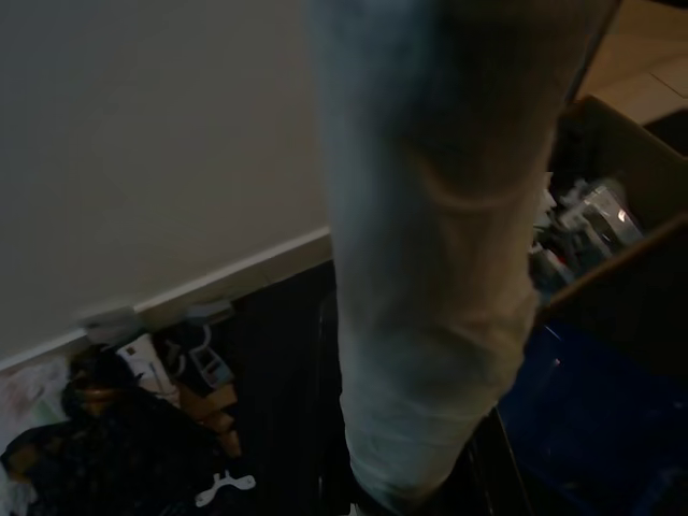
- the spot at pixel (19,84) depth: 0.373 meters
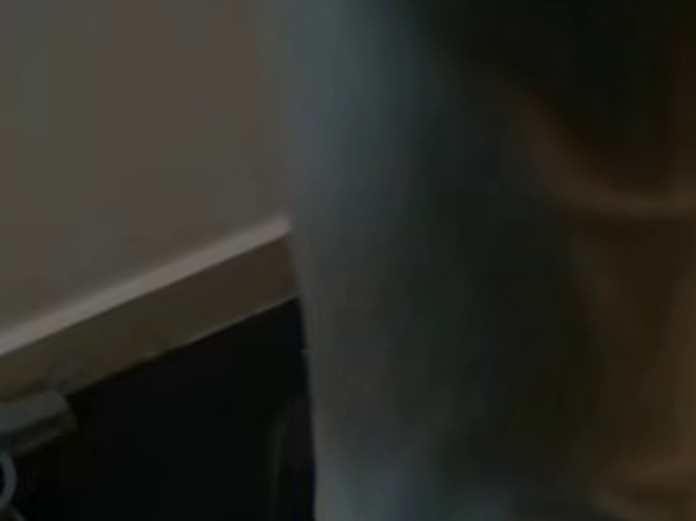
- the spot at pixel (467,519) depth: 0.090 meters
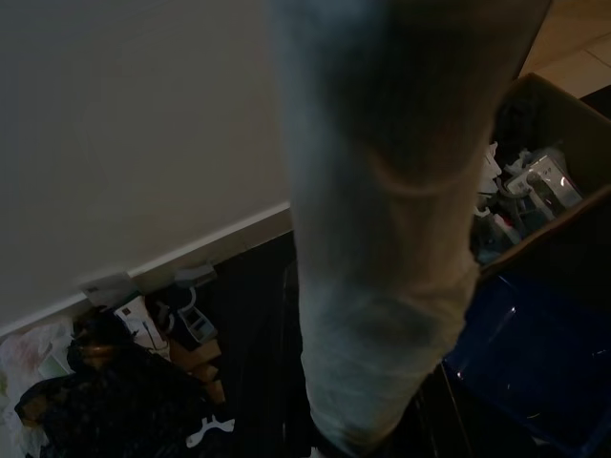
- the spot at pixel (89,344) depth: 0.609 meters
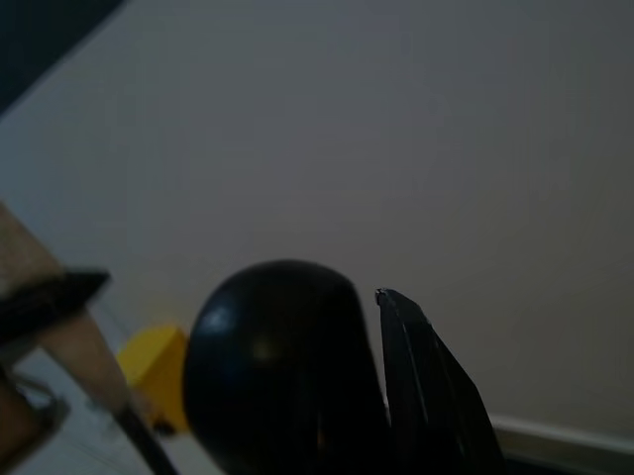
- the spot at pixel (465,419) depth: 0.067 meters
